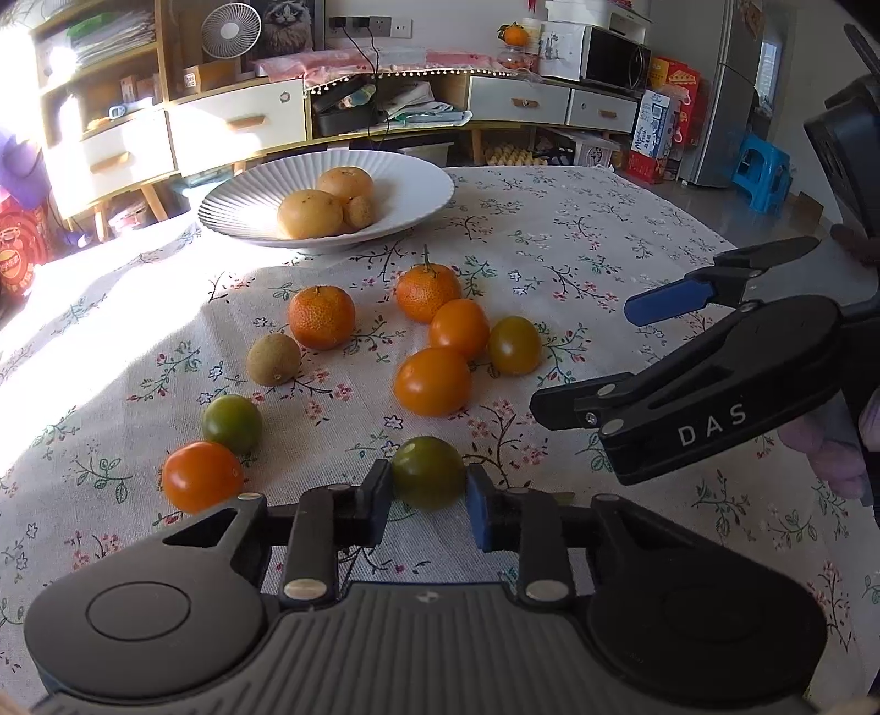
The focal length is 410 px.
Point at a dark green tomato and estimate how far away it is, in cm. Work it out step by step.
Position in the image: (428, 472)
Opposite edges: (426, 436), (432, 511)
Size in the image = √((432 - 426)² + (511 - 436)²) = 75 px
Physical size ≈ 2.7 cm
Distance = focal length × physical size / size in the image = 410 × 2.7 / 75 = 14.8 cm
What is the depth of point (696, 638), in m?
0.041
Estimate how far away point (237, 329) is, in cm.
22.5
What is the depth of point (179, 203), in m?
1.007
